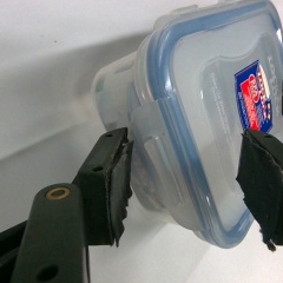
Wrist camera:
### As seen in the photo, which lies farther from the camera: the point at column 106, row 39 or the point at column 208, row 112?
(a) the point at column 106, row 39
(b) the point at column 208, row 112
(a)

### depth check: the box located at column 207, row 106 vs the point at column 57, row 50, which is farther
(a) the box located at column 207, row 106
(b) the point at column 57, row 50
(b)

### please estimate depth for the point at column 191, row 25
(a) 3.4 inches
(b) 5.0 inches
(a)

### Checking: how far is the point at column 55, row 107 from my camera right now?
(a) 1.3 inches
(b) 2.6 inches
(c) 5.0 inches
(c)

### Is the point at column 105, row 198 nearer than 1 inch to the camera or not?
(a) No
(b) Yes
(a)

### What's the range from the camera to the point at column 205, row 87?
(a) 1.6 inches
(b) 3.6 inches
(b)

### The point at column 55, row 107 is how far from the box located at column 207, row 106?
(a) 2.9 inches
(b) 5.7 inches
(a)

